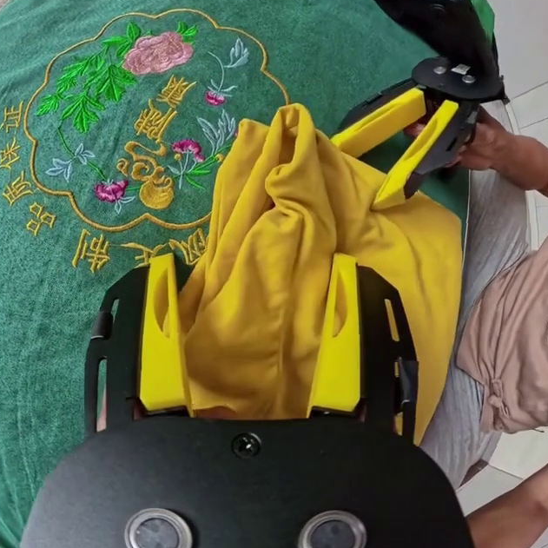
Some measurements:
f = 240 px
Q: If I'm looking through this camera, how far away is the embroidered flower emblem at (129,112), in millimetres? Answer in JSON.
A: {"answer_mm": 137}
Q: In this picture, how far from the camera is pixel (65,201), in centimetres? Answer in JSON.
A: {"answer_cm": 12.4}
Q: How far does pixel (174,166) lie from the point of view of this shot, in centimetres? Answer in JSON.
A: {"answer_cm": 14.9}
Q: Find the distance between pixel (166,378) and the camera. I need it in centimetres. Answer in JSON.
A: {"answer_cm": 6.7}
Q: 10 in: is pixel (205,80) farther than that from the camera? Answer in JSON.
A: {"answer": false}
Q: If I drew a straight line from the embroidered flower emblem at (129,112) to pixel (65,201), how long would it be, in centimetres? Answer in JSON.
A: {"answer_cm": 8.1}
